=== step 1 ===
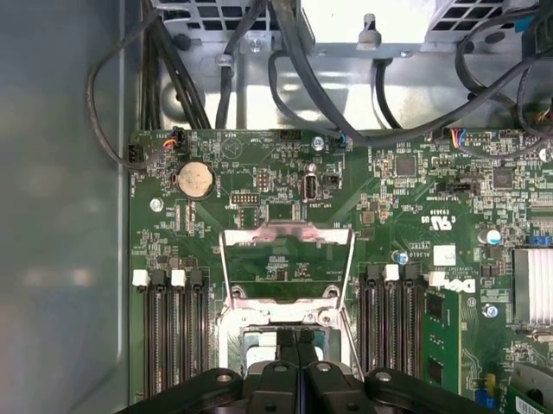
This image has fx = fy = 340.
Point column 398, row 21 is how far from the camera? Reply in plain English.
Relative to the camera, point column 398, row 21 sits at a depth of 120 mm.
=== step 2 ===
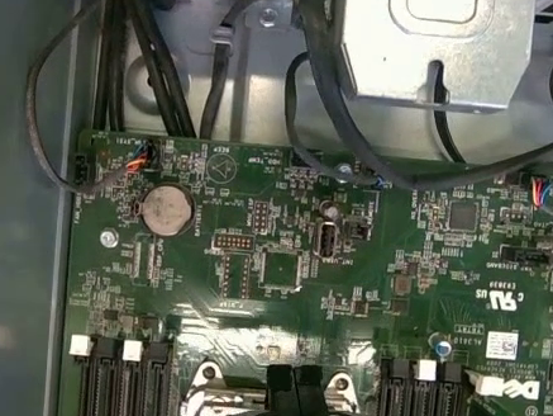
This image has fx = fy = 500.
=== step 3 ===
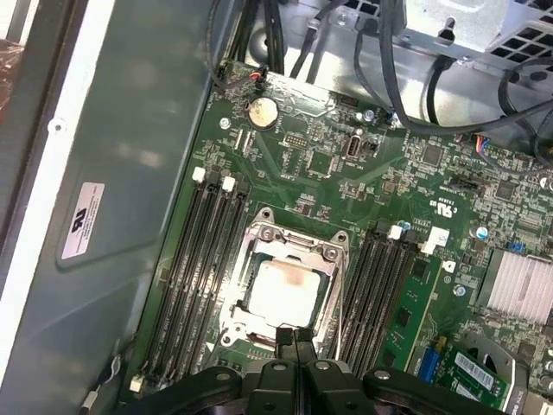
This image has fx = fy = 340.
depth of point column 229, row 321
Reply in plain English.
The depth of point column 229, row 321 is 241 mm.
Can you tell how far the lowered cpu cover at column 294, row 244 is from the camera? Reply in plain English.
From the look of it, the lowered cpu cover at column 294, row 244 is 237 mm from the camera.
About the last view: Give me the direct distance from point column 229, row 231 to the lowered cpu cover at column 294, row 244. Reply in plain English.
The segment joining point column 229, row 231 and the lowered cpu cover at column 294, row 244 has a length of 46 mm.
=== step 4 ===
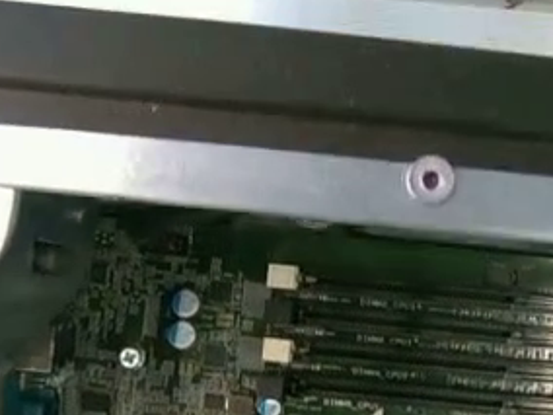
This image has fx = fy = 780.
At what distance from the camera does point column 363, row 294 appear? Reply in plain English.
Point column 363, row 294 is at a depth of 225 mm.
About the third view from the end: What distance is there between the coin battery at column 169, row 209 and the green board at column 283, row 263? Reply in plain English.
The distance from the coin battery at column 169, row 209 to the green board at column 283, row 263 is 52 mm.
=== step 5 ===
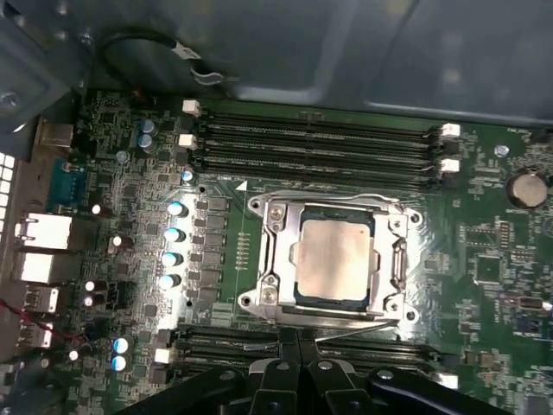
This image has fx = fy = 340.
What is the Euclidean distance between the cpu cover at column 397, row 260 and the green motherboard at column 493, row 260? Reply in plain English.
The distance from the cpu cover at column 397, row 260 to the green motherboard at column 493, row 260 is 60 mm.
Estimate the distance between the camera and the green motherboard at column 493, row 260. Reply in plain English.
In this image, the depth of the green motherboard at column 493, row 260 is roughly 200 mm.
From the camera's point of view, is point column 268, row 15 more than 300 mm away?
nope
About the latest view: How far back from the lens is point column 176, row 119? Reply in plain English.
The distance from the camera to point column 176, row 119 is 208 mm.
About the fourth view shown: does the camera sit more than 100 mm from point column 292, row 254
yep
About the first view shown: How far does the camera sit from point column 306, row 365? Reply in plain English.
The range from the camera to point column 306, row 365 is 117 mm.
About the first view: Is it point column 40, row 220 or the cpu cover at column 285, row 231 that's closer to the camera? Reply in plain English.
Checking point column 40, row 220 against the cpu cover at column 285, row 231, the one with less depth is point column 40, row 220.
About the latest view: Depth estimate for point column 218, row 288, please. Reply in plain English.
Point column 218, row 288 lies at roughly 194 mm from the camera.
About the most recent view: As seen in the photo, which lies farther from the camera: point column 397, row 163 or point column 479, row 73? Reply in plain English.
From the camera's viewpoint, the farther of point column 397, row 163 and point column 479, row 73 is point column 397, row 163.
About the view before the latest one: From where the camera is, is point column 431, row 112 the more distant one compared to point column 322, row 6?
nope
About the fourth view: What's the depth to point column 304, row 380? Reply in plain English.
Point column 304, row 380 sits 222 mm from the camera.
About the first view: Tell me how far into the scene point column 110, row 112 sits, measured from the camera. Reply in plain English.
The z-distance from the camera to point column 110, row 112 is 183 mm.
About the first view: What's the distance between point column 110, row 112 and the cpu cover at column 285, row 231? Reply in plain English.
Going straight from point column 110, row 112 to the cpu cover at column 285, row 231 covers 116 mm.
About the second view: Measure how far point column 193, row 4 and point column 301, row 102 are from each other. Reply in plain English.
The Euclidean distance from point column 193, row 4 to point column 301, row 102 measures 65 mm.
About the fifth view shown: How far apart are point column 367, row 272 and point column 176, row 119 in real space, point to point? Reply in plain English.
Between point column 367, row 272 and point column 176, row 119, the distance is 144 mm.
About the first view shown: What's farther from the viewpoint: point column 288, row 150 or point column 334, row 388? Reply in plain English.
Between point column 288, row 150 and point column 334, row 388, the one lying at greater depth is point column 288, row 150.
